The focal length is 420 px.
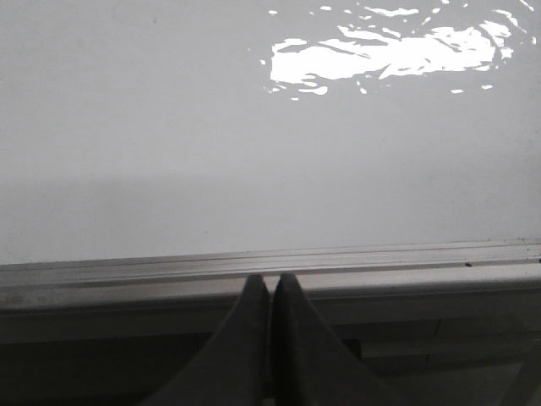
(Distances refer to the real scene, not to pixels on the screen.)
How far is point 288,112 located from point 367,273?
81 mm

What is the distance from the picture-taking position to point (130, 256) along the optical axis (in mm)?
183

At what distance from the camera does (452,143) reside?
194 millimetres

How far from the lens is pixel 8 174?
18.6 cm

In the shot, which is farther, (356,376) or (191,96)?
(191,96)

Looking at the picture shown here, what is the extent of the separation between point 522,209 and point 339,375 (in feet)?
0.525

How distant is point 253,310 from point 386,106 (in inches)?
5.40

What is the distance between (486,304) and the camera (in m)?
0.190

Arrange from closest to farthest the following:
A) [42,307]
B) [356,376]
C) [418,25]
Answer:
[356,376] → [42,307] → [418,25]

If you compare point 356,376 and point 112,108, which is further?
point 112,108

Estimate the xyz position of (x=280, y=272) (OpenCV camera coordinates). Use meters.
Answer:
(0.004, 0.038, 0.182)

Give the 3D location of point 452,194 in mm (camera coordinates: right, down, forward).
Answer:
(82, 4, 190)

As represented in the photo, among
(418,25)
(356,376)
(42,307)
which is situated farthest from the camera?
(418,25)

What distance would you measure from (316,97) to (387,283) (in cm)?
9.0

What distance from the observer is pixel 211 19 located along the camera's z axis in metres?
0.202

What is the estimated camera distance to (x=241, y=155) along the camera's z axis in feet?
0.626

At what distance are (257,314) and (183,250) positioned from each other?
0.101 metres

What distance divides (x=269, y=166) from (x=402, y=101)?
70mm

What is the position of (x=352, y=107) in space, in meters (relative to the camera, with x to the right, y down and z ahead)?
(0.039, -0.037, 0.196)

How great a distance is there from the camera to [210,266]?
0.182 metres

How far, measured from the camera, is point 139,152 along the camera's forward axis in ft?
0.624

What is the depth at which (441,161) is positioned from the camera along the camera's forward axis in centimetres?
19.3

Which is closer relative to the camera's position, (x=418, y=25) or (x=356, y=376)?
(x=356, y=376)
